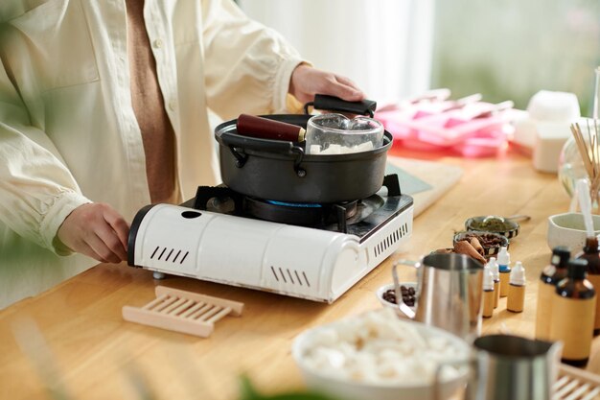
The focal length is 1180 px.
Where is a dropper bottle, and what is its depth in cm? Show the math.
Location: (574, 315)
Endpoints: (572, 364), (575, 260)
Apparent span = √((575 − 572)² + (364 − 260)²) = 104 px
True span ≈ 11.2 cm
Depth = focal length × true span ÷ apparent span = 1180 × 11.2 ÷ 104 = 127.1 cm
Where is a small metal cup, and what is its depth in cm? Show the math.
Location: (447, 293)
Endpoints: (407, 260), (480, 331)
Apparent span = √((480 − 407)² + (331 − 260)²) = 102 px
True span ≈ 11.0 cm
Depth = focal length × true span ÷ apparent span = 1180 × 11.0 ÷ 102 = 127.3 cm
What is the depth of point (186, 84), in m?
1.98
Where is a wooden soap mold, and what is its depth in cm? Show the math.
Location: (182, 312)
Endpoints: (123, 312), (242, 310)
Apparent span = √((242 − 123)² + (312 − 310)²) = 119 px
True span ≈ 14.3 cm
Depth = focal length × true span ÷ apparent span = 1180 × 14.3 ÷ 119 = 141.8 cm
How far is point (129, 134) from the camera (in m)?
1.81
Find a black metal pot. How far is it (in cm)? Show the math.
Location: (297, 168)
Endpoints: (220, 158), (381, 177)
Apparent span = √((381 − 220)² + (177 − 158)²) = 162 px
True span ≈ 20.2 cm
Depth = focal length × true span ÷ apparent span = 1180 × 20.2 ÷ 162 = 147.1 cm
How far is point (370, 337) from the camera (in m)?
1.19
